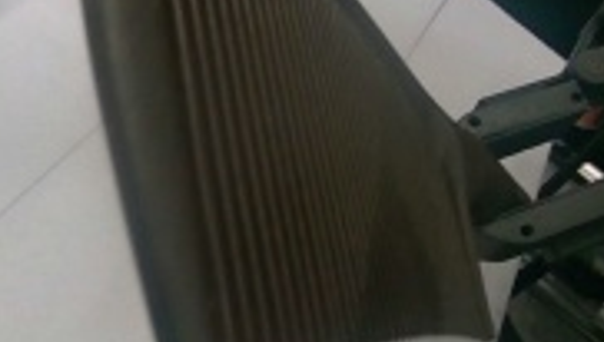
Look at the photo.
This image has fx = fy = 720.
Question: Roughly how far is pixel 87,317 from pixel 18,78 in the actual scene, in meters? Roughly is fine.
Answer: Around 0.10 meters.

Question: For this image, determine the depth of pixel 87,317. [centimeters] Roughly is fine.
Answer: It's 25 centimeters away.

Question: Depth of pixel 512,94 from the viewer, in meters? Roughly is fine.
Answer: I'd say 0.19 meters.

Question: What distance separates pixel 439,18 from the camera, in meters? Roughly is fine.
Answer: About 0.49 meters.

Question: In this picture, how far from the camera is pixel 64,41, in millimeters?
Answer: About 303 millimeters.

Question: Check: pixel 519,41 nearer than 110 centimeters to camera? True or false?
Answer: True

